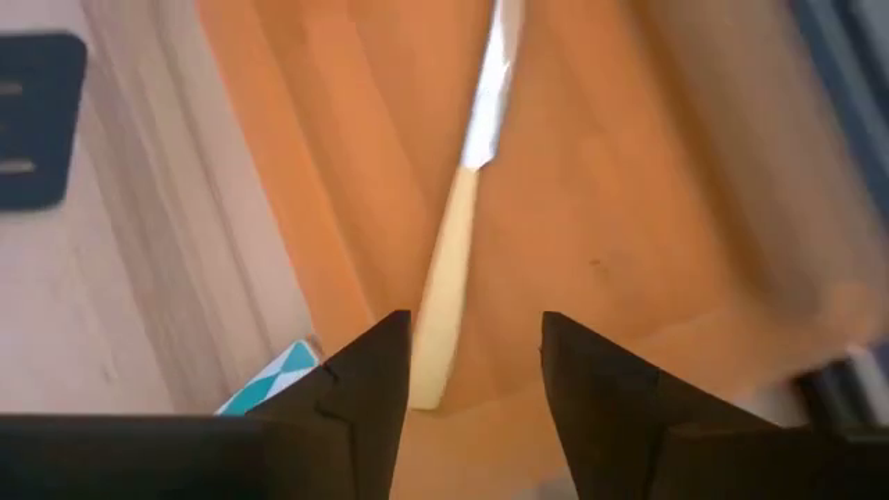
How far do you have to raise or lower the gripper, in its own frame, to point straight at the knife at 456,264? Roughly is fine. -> 2 centimetres down
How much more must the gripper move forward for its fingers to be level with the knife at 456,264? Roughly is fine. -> 9 centimetres
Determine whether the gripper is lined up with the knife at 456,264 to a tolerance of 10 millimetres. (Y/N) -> N
